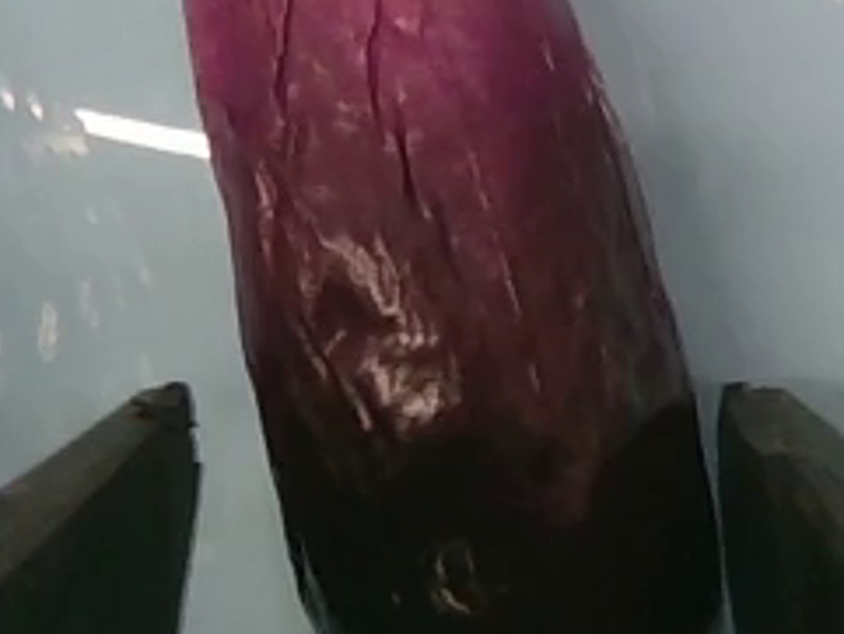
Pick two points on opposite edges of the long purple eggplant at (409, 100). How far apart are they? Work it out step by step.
True span ≈ 3.7 cm
Opposite edges: (211, 146), (590, 59)
Span in pixels = √((590 − 211)² + (146 − 59)²) = 389 px
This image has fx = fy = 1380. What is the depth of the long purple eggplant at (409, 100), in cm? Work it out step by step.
Distance from the camera = focal length × true span ÷ span in pixels = 1380 × 3.7 ÷ 389 = 13.1 cm
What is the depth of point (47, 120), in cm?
17.6
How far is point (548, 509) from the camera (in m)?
0.122
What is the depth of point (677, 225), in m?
0.161
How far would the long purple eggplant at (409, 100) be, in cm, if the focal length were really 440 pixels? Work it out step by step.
Distance from the camera = focal length × true span ÷ span in pixels = 440 × 3.7 ÷ 389 = 4.2 cm
